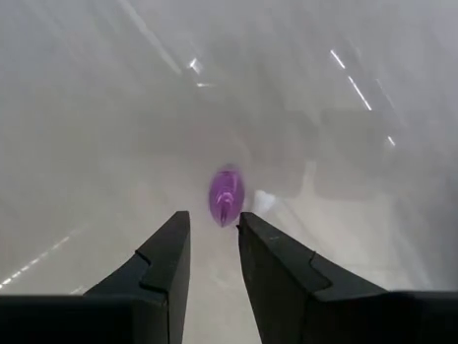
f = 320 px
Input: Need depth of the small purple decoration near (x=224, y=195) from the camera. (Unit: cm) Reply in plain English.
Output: The small purple decoration near (x=224, y=195) is at a depth of 13.5 cm.
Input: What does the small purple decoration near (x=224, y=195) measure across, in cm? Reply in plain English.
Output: The estimated width of the small purple decoration near (x=224, y=195) is 1.5 cm.
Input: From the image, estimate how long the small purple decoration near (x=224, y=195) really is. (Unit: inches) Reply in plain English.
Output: From one end to the other, the small purple decoration near (x=224, y=195) is roughly 1.0 in.
